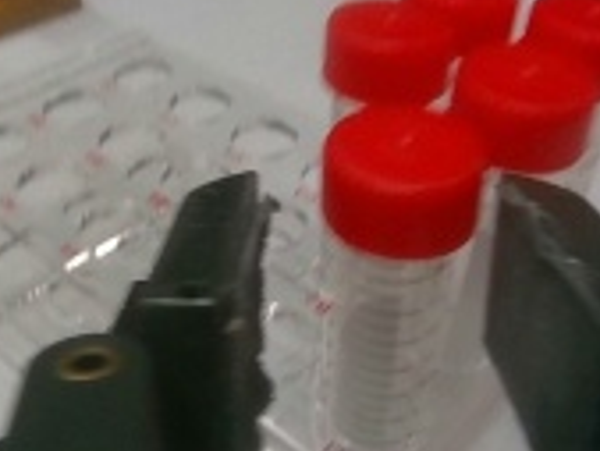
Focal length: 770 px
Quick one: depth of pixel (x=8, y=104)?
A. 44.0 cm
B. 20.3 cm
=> B
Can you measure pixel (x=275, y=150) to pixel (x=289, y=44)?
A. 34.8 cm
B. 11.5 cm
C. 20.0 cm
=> C
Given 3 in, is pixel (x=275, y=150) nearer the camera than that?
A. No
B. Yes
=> A
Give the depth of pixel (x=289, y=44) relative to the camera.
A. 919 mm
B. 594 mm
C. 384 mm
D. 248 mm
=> C
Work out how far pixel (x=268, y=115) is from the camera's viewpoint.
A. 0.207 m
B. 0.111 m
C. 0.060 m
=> A
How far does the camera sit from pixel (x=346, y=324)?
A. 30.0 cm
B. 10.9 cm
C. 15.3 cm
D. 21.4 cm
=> B
